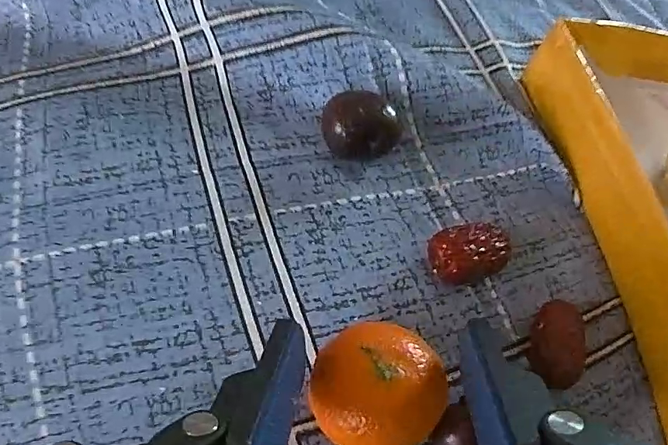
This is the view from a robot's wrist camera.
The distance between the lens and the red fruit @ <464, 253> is 6.1 inches.
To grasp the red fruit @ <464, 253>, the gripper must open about 0.8 inches.
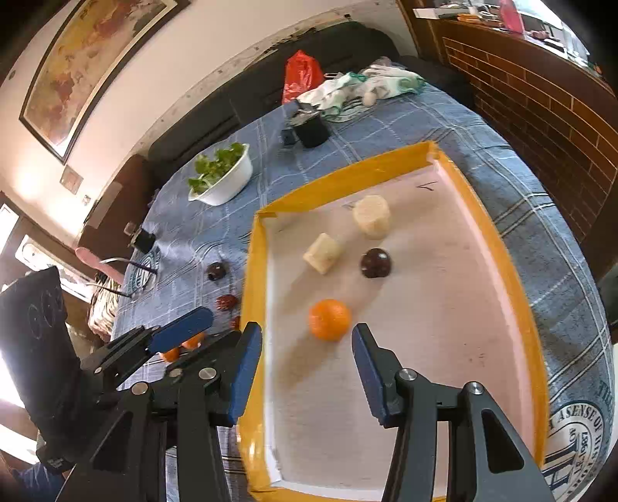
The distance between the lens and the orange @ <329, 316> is 7.5 inches.
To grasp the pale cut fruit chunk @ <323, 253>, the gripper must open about 1.1 inches.
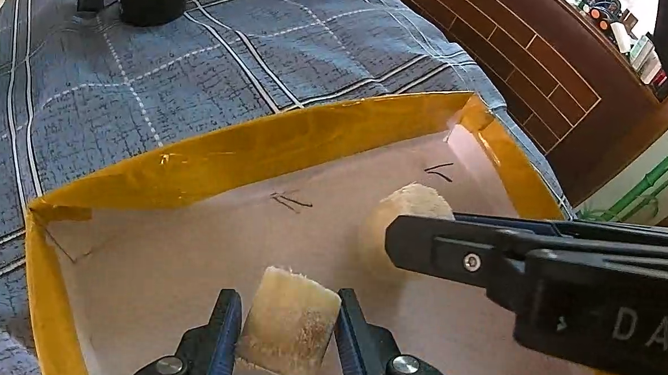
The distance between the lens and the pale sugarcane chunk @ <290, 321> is 3.9 inches.
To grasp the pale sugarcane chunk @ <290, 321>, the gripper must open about 1.0 inches.
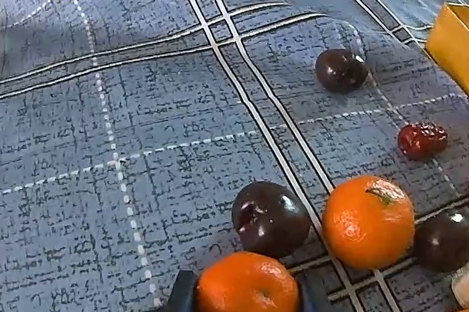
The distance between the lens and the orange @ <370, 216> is 4.9 inches.
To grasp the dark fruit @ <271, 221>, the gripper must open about 1.0 inches.
